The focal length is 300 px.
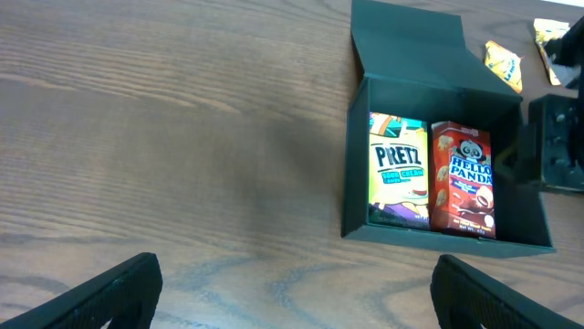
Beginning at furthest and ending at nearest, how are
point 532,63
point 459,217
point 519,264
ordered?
point 532,63, point 519,264, point 459,217

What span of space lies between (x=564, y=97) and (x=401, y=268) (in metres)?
0.229

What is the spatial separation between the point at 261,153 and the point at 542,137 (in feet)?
0.923

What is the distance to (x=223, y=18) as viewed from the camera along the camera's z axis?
0.469 meters

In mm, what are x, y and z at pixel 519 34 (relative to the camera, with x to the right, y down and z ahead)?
(405, -235, 527)

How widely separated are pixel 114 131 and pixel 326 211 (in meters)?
0.288

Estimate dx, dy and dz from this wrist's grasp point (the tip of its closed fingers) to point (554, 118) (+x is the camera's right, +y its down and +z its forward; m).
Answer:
(0.180, -0.066, 0.106)

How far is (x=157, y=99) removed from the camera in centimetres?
40.0

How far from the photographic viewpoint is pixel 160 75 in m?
0.416

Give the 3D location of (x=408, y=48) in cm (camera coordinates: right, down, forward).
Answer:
(17.1, -17.5, 44.4)

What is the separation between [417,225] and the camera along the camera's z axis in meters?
0.333

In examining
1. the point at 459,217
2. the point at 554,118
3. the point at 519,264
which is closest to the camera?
the point at 554,118

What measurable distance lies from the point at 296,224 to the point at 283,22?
0.327 meters

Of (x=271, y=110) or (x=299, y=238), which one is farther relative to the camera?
(x=271, y=110)

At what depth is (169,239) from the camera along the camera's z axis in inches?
13.12

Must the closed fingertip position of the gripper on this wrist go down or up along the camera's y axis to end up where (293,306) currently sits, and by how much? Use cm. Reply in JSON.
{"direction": "down", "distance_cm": 11.9}

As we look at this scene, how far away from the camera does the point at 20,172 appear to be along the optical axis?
0.346 m

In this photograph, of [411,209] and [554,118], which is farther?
[411,209]

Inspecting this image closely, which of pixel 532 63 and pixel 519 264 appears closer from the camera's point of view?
pixel 519 264

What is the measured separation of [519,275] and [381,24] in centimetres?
41.8

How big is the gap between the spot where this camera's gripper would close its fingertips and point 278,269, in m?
0.252

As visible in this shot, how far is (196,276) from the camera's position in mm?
321

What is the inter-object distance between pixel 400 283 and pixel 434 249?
2.34 inches

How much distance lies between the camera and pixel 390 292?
33.5 centimetres

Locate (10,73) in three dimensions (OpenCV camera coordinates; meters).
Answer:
(-0.381, -0.123, 0.394)

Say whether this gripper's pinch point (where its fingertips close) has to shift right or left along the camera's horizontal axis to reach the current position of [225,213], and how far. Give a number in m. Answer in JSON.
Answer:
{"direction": "left", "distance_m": 0.080}

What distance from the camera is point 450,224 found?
0.320 metres
